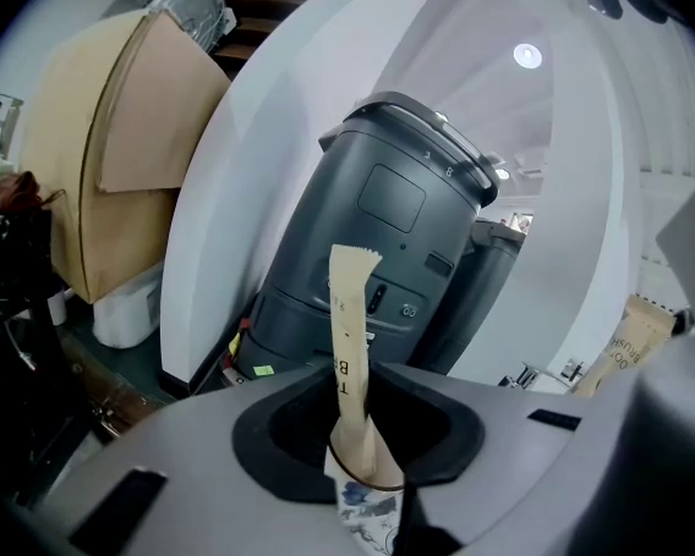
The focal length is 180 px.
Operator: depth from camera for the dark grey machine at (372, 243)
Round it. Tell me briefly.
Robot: About 0.44 meters from the camera.
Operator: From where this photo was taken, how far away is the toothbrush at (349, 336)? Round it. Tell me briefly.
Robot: 0.09 meters, roughly.
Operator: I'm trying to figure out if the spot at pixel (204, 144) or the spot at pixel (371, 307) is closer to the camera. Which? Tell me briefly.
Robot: That's the spot at pixel (204, 144).
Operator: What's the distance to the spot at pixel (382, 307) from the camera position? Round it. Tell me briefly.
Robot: 0.50 meters, roughly.
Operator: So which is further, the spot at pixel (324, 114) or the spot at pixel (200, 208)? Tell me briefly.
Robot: The more distant is the spot at pixel (324, 114).
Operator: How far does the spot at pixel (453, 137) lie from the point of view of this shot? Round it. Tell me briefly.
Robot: Estimated at 0.33 meters.
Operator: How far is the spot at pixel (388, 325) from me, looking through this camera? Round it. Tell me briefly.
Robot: About 0.53 meters from the camera.
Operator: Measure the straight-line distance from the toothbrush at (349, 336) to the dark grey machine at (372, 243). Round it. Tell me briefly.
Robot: Somewhere around 0.37 meters.
